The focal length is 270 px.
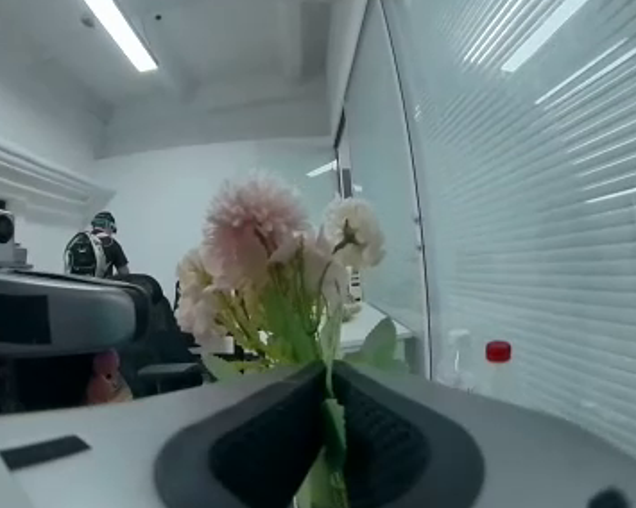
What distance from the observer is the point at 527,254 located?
45.0 centimetres

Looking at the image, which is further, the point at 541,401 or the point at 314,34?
the point at 314,34

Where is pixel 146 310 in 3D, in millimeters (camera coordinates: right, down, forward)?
(-78, 27, 112)

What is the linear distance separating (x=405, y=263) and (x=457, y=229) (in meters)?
0.382

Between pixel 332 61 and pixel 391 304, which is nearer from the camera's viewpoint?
pixel 391 304

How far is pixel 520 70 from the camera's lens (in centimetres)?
37.4

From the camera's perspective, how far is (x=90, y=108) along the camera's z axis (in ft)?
8.654

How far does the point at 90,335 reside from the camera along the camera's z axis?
3.54 inches

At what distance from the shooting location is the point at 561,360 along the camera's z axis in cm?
36.5

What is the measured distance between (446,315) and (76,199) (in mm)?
4033

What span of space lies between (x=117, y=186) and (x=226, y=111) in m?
1.681

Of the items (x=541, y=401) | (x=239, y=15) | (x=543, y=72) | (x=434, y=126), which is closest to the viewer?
(x=543, y=72)

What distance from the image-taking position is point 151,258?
289.6cm

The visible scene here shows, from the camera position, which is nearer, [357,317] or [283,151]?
[357,317]

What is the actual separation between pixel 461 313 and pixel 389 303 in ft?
2.018

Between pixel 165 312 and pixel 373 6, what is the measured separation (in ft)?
6.542

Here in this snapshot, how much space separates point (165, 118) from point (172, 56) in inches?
31.71

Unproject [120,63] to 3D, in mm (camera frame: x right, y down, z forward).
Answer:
(-2289, -2132, 2277)

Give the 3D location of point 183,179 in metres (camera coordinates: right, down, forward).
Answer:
(-1.593, -0.858, 2.944)

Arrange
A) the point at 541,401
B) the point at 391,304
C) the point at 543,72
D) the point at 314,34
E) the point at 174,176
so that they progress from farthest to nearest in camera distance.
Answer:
the point at 174,176 → the point at 314,34 → the point at 391,304 → the point at 541,401 → the point at 543,72

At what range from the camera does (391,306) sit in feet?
4.229

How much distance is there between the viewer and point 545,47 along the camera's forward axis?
300mm

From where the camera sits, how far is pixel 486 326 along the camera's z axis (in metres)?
0.596
